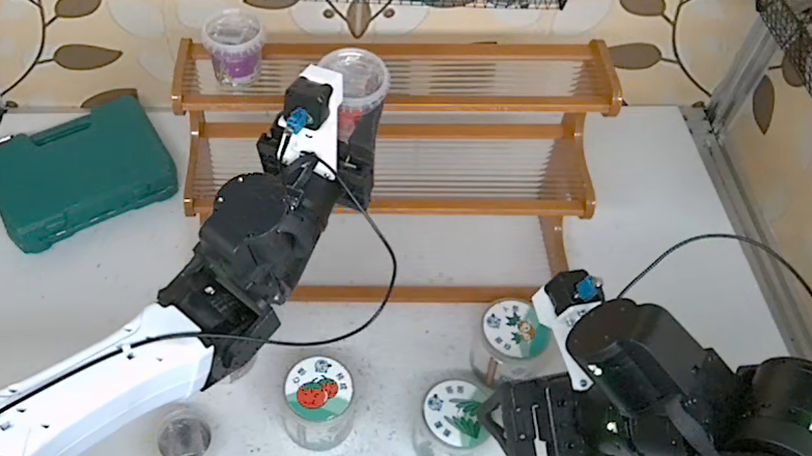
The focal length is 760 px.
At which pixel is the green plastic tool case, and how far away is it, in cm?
(60, 182), 110.4 cm
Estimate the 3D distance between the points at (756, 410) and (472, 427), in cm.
38.8
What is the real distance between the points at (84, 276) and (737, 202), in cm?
96.6
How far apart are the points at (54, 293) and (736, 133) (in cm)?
108.9
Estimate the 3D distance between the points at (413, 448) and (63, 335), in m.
0.487
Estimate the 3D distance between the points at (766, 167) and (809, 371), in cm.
82.6
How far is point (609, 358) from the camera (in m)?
0.495
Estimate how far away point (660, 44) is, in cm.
116.9
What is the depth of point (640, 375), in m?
0.494
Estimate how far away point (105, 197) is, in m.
1.074
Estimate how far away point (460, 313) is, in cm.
100.3
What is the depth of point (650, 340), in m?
0.480
